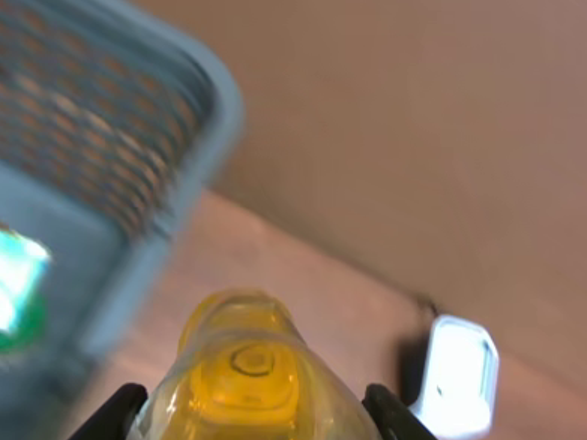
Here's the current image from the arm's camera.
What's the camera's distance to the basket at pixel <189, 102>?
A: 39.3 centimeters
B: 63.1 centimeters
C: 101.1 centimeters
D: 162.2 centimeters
A
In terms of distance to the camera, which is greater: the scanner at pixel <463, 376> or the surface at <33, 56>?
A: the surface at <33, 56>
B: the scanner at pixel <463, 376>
B
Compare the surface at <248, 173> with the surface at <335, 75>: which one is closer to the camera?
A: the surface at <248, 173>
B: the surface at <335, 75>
B
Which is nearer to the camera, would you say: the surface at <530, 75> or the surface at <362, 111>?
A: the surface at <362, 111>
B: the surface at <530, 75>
B
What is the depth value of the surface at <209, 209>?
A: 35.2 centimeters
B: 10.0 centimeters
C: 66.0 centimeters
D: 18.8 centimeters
C
